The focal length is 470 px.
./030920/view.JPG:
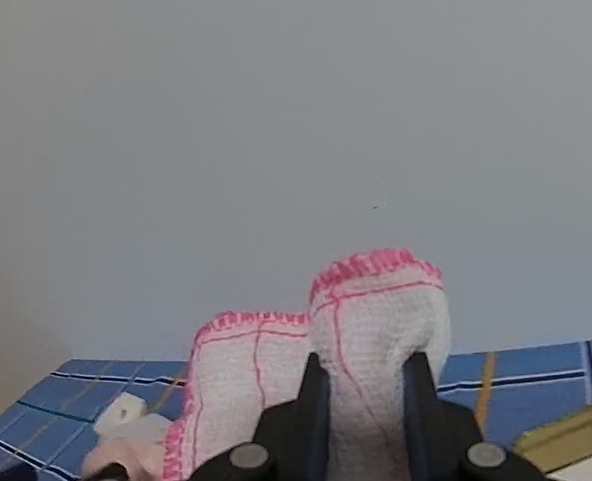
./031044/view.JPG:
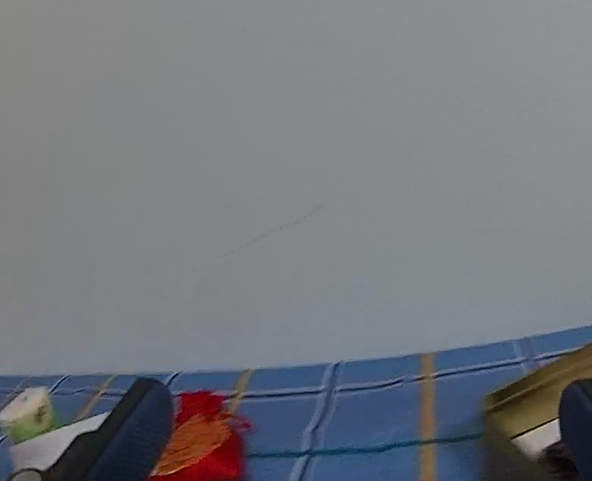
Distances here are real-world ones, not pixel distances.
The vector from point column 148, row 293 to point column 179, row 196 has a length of 0.092 meters.
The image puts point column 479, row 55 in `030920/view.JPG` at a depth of 0.262 meters.
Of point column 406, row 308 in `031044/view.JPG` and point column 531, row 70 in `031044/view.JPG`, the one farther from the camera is point column 406, row 308 in `031044/view.JPG`.
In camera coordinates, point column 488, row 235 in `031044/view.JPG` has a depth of 0.321 meters.
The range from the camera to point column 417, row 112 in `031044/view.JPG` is 0.311 meters.
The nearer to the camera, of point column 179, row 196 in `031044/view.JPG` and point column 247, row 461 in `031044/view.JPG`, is point column 247, row 461 in `031044/view.JPG`.
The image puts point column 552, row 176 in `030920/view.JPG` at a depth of 0.269 meters.
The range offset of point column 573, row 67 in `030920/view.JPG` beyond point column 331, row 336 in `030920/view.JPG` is 0.117 meters.
